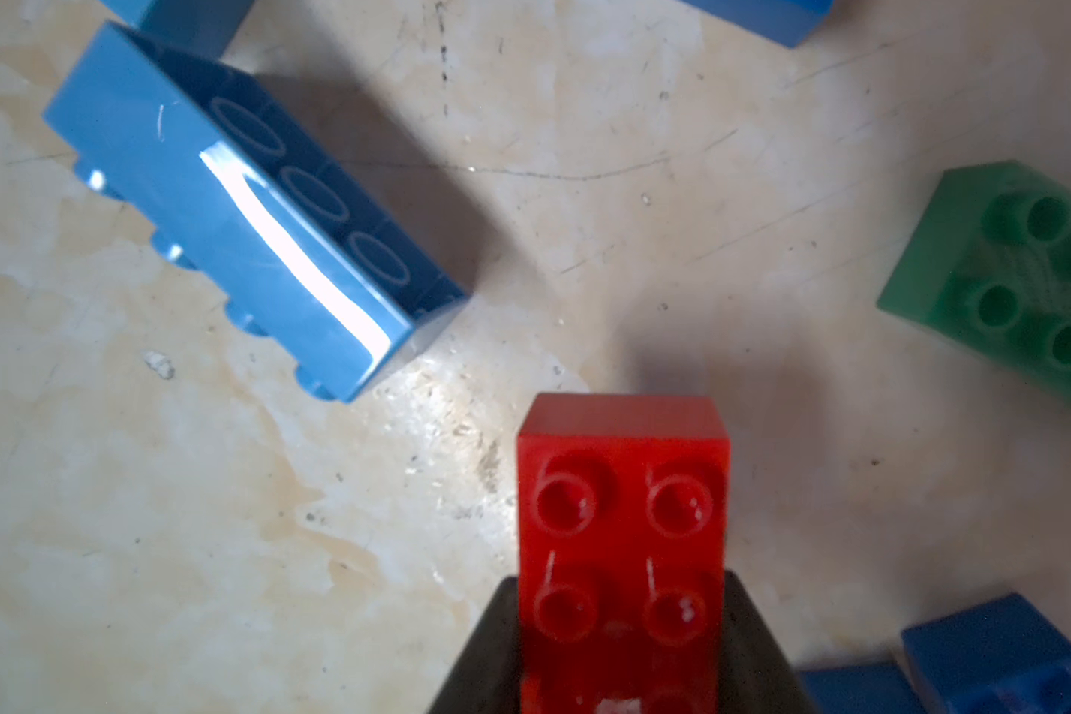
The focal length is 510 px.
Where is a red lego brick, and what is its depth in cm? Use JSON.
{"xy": [620, 459], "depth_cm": 7.6}
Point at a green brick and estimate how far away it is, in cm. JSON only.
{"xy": [1045, 284], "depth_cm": 9.6}
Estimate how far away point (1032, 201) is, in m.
0.09
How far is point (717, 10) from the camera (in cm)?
10.2
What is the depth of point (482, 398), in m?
0.12
